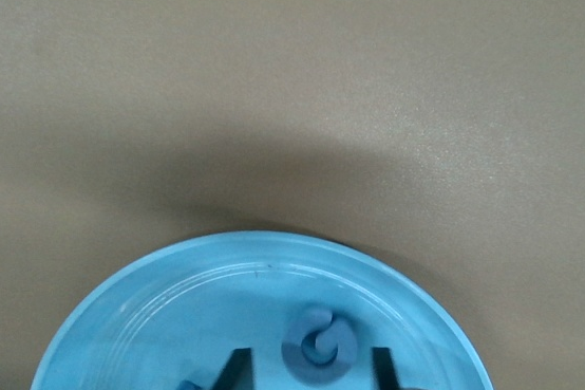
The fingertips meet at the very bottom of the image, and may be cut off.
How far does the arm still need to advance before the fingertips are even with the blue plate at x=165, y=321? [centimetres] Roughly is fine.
2 cm

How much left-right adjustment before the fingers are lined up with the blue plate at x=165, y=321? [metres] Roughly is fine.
0.07 m left

